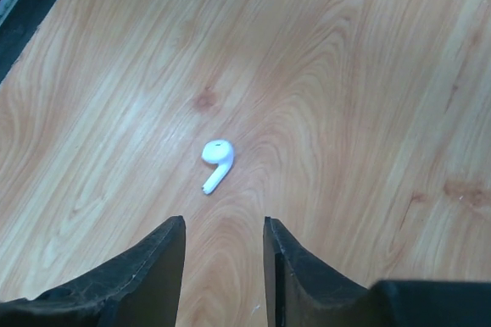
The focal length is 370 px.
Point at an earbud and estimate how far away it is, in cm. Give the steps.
Location: (216, 155)
Edge pixels: (217, 140), (217, 184)
Span in pixels = 184 − 140 = 44 px
Physical span ≈ 2.6 cm
Depth = focal length × physical span / span in pixels = 370 × 2.6 / 44 = 21.9 cm
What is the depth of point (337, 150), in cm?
22.1
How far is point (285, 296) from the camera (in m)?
0.077
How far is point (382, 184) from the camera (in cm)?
21.9
